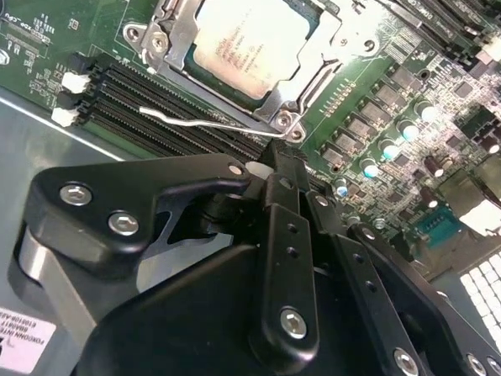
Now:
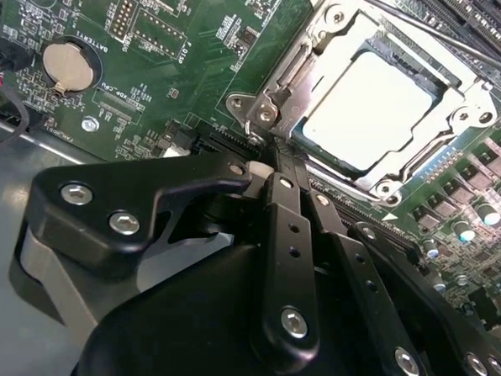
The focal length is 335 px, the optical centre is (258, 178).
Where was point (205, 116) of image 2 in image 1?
[107, 48]
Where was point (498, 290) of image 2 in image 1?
[416, 234]
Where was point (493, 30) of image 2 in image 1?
out of view
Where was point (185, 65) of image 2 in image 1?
out of view
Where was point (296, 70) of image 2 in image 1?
out of view
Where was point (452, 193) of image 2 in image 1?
[349, 125]
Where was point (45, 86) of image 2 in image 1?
out of view
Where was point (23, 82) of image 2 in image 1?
out of view
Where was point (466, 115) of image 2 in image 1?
[346, 41]
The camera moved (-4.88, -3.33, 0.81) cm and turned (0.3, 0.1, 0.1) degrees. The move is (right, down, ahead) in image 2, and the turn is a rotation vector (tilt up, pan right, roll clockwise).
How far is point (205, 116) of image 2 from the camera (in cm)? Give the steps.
Same point in image 1: (107, 48)
Lens distortion: small
Without the rotation = (107, 48) rotated by (-0.3, -0.1, -0.1) degrees = (106, 50)
Disparity in x = 106 - 205 = -99 px
Pixels from centre = 106 - 258 = -152 px
Depth = (focal length * move right - pixels from centre * move ahead) / disparity = (335 * (-4.88) - (-152) * 0.81) / (-99) = (-1634.8 - (-123.12)) / (-99) = -1511.68 / (-99) = 15.3 cm
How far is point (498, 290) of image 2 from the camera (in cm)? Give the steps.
Same point in image 1: (416, 234)
Lens distortion: small
Without the rotation = (416, 234) rotated by (-0.3, -0.1, -0.1) degrees = (416, 235)
Disparity in x = 416 - 498 = -82 px
Pixels from centre = 416 - 258 = 158 px
Depth = (focal length * move right - pixels from centre * move ahead) / disparity = (335 * (-4.88) - 158 * 0.81) / (-82) = (-1634.8 - 127.98) / (-82) = -1762.78 / (-82) = 21.5 cm
